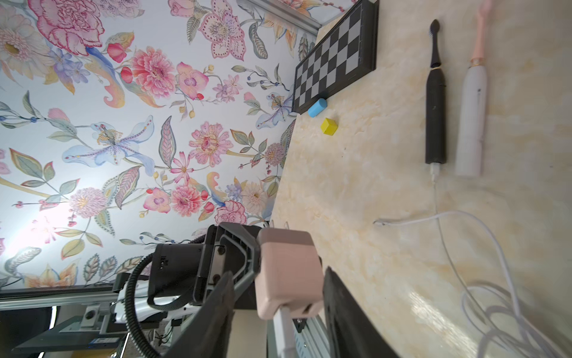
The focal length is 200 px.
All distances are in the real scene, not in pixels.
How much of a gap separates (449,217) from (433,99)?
15.9 centimetres

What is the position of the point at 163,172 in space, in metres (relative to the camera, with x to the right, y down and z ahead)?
(-0.408, 0.001, 0.703)

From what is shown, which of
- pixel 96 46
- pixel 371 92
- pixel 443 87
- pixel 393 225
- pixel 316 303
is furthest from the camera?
pixel 96 46

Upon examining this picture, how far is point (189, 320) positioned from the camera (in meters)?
0.392

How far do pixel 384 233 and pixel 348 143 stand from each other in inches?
7.98

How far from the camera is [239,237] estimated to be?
0.146 meters

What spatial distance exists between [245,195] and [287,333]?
29.38 inches

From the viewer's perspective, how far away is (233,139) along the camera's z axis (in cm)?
75.5

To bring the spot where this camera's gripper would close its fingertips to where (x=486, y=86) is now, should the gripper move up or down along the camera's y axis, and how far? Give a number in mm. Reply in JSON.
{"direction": "up", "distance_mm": 152}

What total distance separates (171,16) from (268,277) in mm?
750

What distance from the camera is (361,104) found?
453 millimetres

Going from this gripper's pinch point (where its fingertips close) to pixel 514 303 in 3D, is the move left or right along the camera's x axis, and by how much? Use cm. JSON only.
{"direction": "right", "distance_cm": 24.9}

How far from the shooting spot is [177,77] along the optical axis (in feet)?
2.096

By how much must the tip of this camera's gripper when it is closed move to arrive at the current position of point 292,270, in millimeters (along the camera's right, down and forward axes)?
(7, 2, 19)

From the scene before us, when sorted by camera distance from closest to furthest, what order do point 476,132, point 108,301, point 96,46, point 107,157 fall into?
point 476,132 → point 96,46 → point 107,157 → point 108,301

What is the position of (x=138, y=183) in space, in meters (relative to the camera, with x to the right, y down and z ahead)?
(-0.484, 0.038, 0.686)

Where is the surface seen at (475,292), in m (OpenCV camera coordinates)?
(0.237, 0.136, 0.241)

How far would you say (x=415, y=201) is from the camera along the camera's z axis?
1.044ft

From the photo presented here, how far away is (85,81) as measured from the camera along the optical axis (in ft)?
1.852

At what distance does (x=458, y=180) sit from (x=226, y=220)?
75.1cm

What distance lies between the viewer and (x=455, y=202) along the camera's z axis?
271 mm

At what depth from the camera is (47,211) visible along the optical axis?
620 mm

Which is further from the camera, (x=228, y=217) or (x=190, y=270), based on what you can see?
(x=228, y=217)

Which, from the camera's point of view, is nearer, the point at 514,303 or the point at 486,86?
the point at 514,303

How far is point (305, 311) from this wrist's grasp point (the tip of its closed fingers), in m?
0.035

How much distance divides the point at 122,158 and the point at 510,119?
884 mm

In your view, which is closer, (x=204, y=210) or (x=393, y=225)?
(x=393, y=225)
